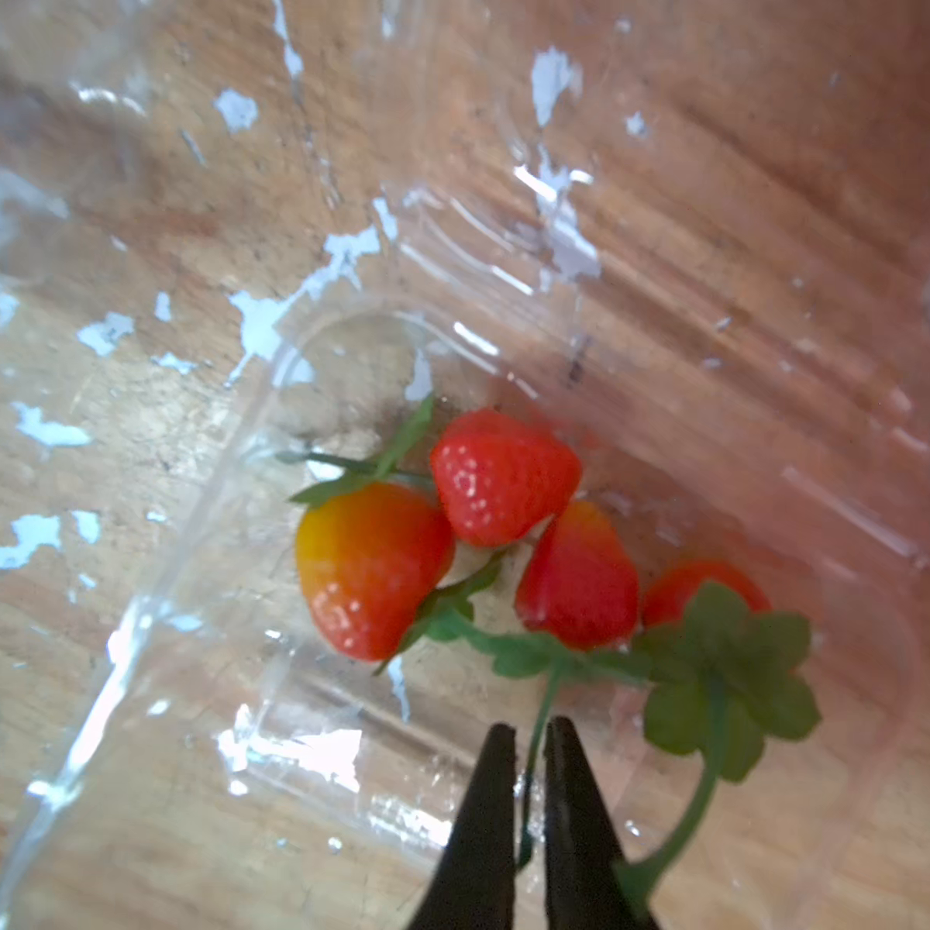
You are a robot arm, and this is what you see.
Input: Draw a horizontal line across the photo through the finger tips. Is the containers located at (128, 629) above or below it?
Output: above
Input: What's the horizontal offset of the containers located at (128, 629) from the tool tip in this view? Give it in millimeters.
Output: 84 mm to the left
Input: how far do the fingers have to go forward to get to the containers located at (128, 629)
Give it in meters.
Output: 0.018 m
